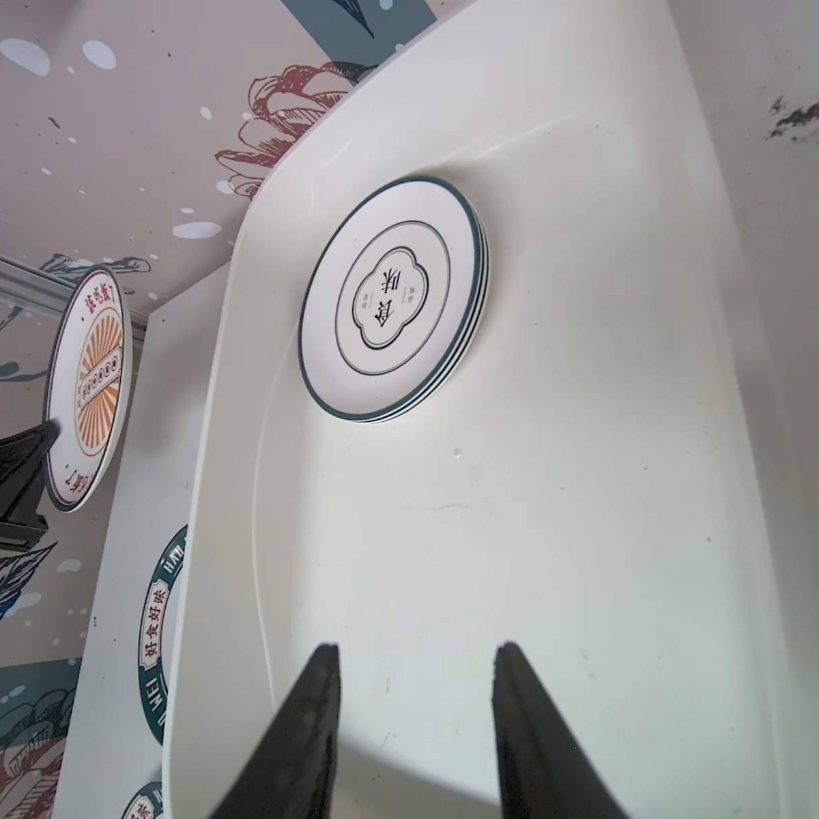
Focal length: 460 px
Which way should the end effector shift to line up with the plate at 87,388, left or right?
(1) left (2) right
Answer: 1
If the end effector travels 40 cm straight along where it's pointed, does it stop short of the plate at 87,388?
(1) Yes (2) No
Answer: 2
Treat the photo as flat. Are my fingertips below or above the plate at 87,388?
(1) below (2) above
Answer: 1
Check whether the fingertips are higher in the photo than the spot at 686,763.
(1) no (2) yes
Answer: 2
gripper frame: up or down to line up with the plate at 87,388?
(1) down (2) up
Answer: 1
